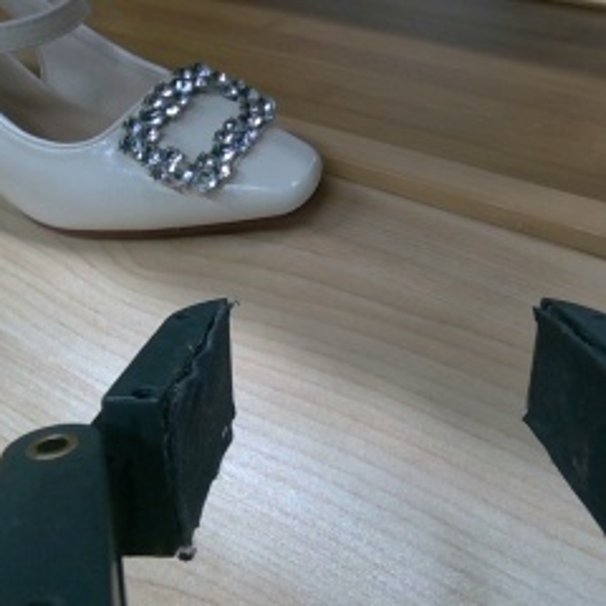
Relative to the rhinestone buckle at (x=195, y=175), tell me if the shoe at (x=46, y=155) is right or left in the image. left
Considering only width, is the rhinestone buckle too wide to pass between fingers opened to 20 millimeters? yep
